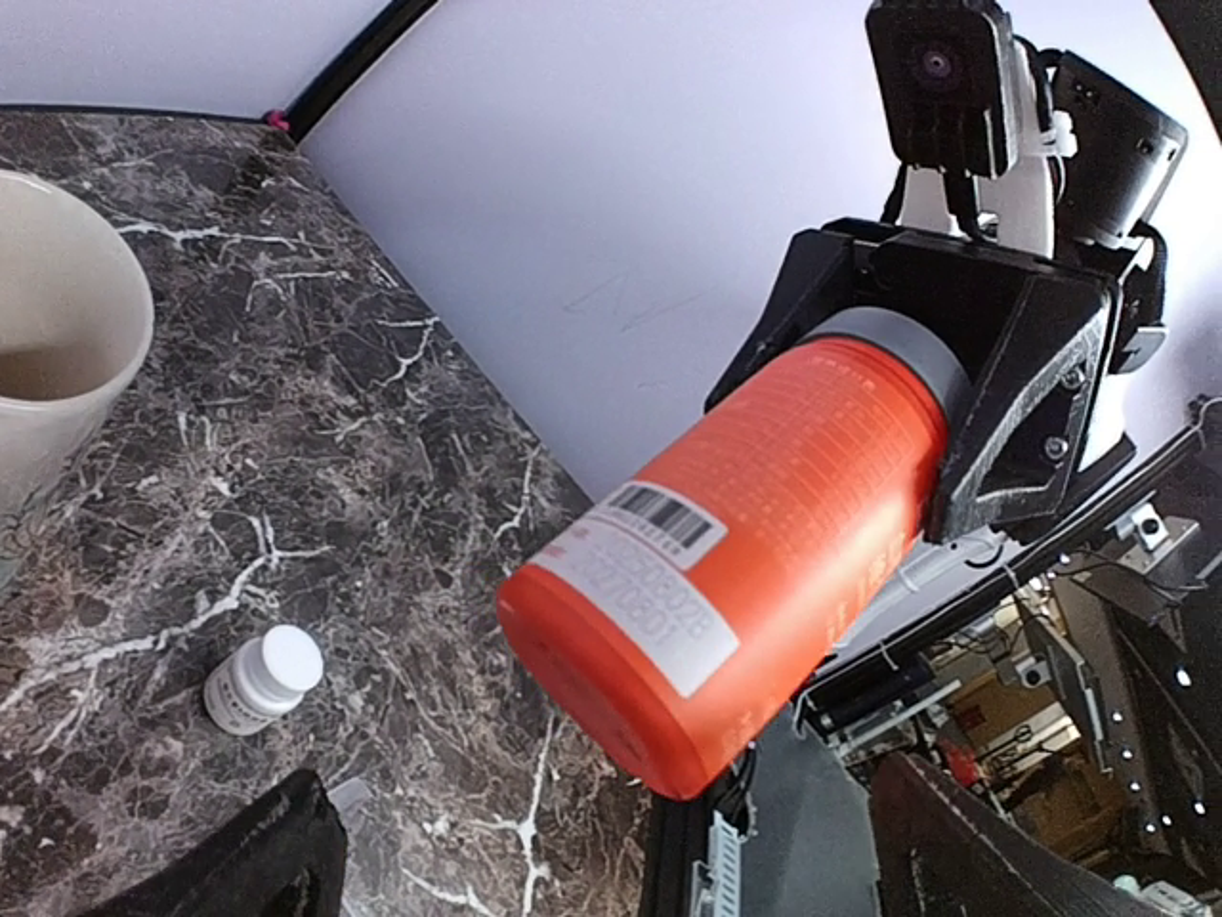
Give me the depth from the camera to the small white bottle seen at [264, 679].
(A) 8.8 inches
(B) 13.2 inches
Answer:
A
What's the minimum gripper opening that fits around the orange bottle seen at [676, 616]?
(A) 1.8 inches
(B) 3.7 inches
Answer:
A
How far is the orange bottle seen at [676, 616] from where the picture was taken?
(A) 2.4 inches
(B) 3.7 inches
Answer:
B
